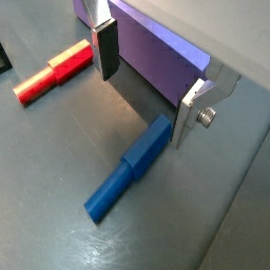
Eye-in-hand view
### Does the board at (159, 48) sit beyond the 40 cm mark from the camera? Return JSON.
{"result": false}

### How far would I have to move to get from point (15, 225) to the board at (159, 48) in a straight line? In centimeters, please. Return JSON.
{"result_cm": 18.3}

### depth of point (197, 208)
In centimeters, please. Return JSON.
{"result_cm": 15.0}

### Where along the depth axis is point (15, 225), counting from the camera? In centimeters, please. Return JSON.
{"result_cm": 13.7}

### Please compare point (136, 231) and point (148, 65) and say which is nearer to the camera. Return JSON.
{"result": "point (136, 231)"}

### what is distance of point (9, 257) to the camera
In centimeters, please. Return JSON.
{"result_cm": 12.7}

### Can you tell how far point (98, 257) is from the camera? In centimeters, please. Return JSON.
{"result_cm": 12.9}

